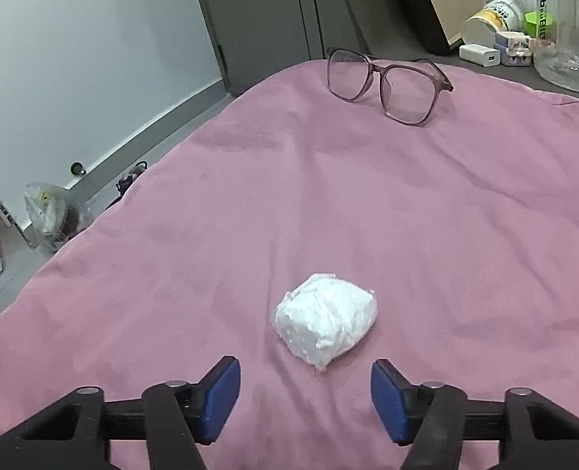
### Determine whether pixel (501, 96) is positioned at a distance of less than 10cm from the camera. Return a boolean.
False

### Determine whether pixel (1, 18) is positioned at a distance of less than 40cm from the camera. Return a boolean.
False

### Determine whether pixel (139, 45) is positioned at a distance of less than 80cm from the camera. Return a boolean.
False

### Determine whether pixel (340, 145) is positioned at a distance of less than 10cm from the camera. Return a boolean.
False

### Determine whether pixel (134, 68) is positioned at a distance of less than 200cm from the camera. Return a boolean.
True

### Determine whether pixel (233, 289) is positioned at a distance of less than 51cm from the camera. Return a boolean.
True

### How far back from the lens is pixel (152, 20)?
116.7cm

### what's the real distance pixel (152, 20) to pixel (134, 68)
17.7cm

